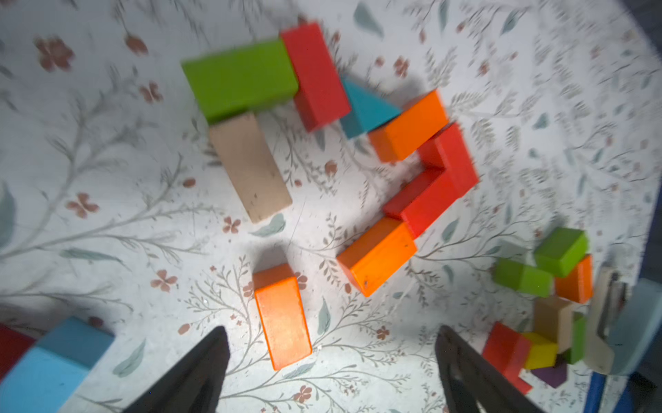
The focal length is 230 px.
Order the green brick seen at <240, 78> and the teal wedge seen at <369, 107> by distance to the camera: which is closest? Going with the green brick.
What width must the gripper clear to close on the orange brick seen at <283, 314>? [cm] Something like 2.9 centimeters.
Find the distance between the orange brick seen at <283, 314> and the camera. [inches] Approximately 6.3 inches.
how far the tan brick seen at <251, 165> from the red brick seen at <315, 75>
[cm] About 7.0 centimeters apart.
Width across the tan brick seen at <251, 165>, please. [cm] Probably around 2.9 centimeters.
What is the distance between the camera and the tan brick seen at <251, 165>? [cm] About 14.3 centimeters from the camera.
